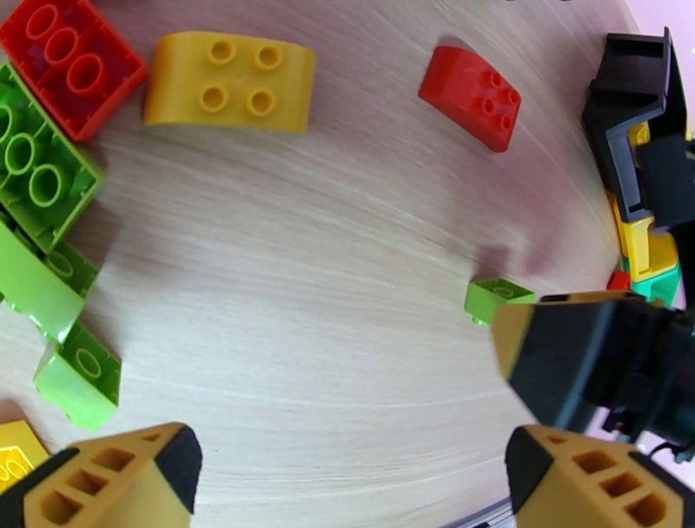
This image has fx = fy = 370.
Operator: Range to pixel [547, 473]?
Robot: approximately 2.7 inches
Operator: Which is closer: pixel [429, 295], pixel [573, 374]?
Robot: pixel [573, 374]
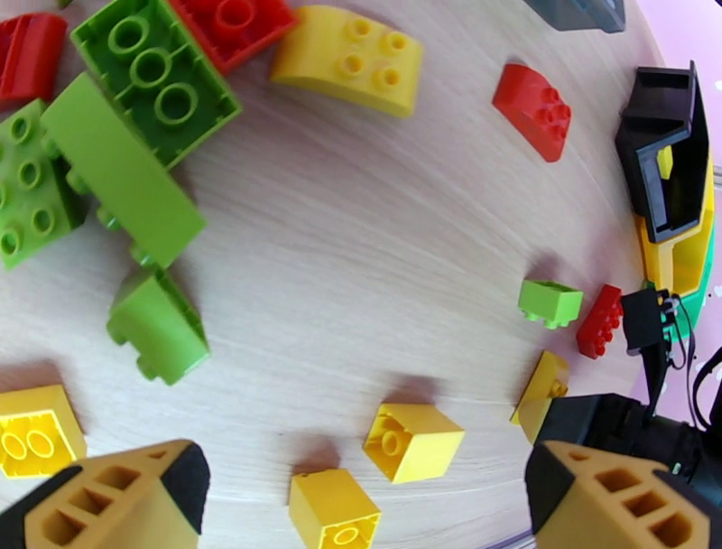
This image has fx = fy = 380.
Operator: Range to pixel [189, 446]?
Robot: approximately 3.2 inches
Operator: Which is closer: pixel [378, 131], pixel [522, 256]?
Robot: pixel [378, 131]
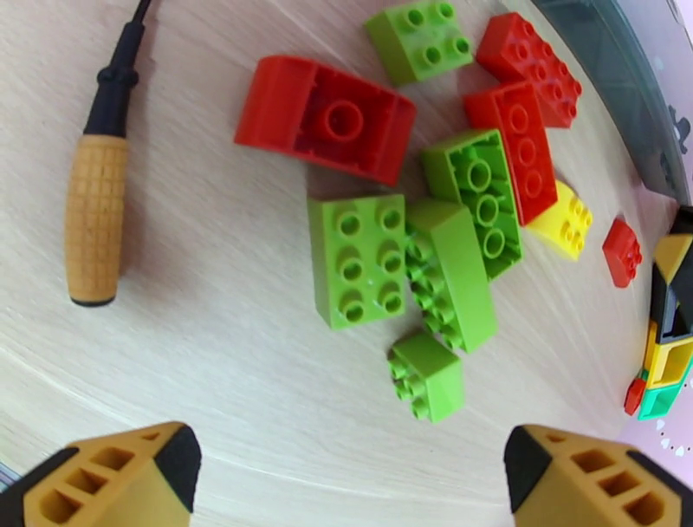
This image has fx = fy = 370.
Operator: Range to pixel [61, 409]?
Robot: approximately 4.5 inches
